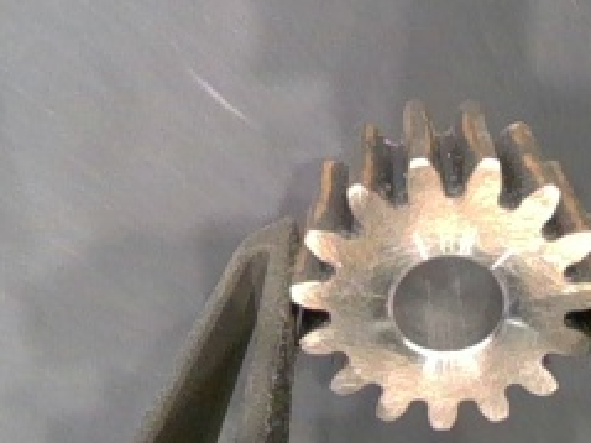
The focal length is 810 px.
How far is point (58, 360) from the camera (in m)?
0.20
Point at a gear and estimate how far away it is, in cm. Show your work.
Position in the image: (436, 280)
Edge pixels: (310, 228), (590, 308)
Apparent span = sqrt((590 - 310)**2 + (308 - 228)**2) = 291 px
Actual span ~ 3.8 cm
Distance from the camera = focal length * actual span / apparent span = 810 * 3.8 / 291 = 10.6 cm
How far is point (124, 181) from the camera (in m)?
0.19
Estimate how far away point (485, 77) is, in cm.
17.2
